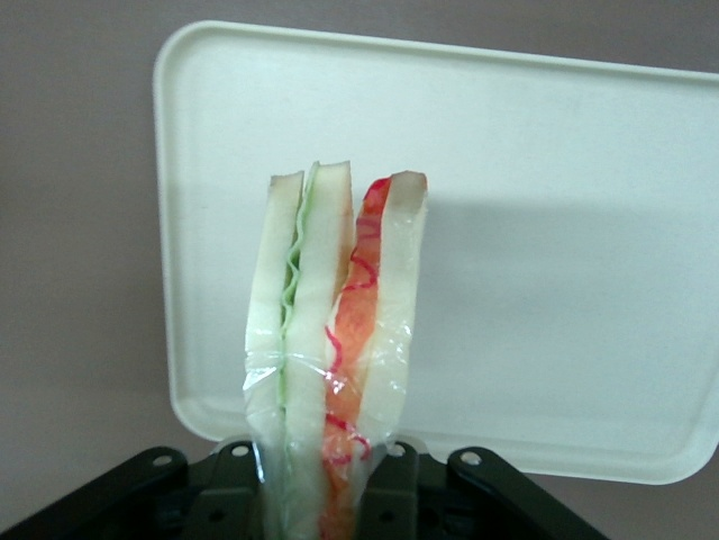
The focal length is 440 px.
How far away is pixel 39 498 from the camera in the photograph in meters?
0.352

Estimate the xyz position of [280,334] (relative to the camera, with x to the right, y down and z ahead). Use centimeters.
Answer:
(-2.1, 1.5, 11.3)

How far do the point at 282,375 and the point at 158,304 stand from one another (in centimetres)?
21.6

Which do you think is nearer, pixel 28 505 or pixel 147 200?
pixel 147 200

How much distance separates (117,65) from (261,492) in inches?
9.89

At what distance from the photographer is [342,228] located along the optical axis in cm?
12.1

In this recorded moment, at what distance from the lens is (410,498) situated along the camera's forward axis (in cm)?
9.5

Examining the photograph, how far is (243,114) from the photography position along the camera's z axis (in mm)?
248

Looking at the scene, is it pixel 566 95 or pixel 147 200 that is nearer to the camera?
pixel 566 95

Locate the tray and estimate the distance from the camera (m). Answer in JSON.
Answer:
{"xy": [562, 224], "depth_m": 0.263}

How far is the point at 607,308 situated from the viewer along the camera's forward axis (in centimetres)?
28.0

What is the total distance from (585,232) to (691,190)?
6.3 centimetres

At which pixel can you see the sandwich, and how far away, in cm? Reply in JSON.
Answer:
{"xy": [336, 338], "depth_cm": 11.0}

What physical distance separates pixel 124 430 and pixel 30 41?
0.856ft

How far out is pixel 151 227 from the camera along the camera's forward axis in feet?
0.899

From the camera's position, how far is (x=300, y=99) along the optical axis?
244 millimetres

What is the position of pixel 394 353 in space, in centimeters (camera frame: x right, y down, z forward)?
(0.8, 1.9, 10.9)

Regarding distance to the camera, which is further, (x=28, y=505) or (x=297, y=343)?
(x=28, y=505)

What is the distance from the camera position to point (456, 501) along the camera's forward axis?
96mm
